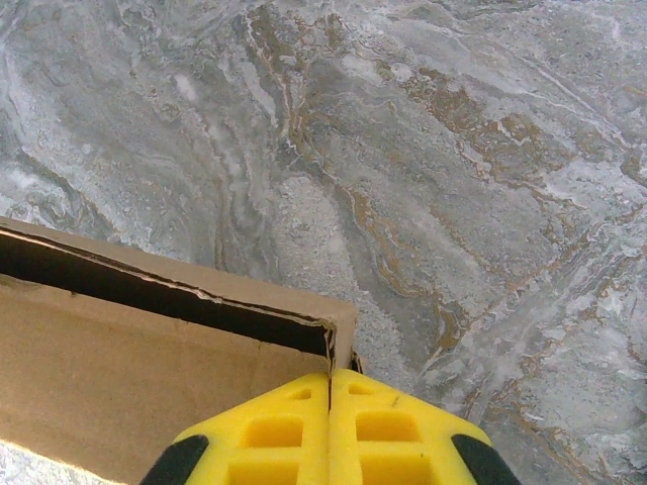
### what is distance of the spot at pixel x=157, y=41 to the camera
Answer in centimetres. Number only.
36.4

### what is distance of the spot at pixel x=261, y=212 to the camera
Answer in centimetres. Number only.
30.2

### what is distance of the spot at pixel x=375, y=146 to the camera
Answer in centimetres. Number only.
28.4

### what is distance of the spot at pixel x=532, y=444 to the camera
Answer in centimetres. Number only.
22.6

### what is distance of the spot at pixel x=269, y=229 to the camera
Answer in centimetres. Number only.
29.8

